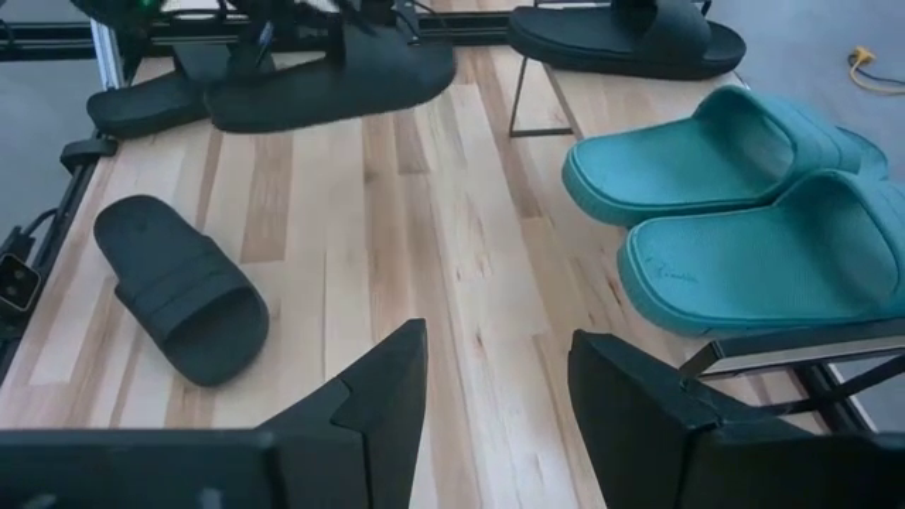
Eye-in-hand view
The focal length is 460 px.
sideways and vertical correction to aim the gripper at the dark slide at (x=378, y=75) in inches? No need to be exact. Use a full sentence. Move 3 inches left and 2 inches up to align with the dark slide at (x=378, y=75).
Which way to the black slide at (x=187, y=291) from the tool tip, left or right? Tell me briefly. It's left for the black slide at (x=187, y=291).
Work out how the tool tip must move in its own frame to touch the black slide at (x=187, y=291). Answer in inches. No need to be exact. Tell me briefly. Move 10 inches left, 4 inches down and 10 inches forward.
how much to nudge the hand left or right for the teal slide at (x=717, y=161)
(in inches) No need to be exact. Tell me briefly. Estimate: 8 inches right.
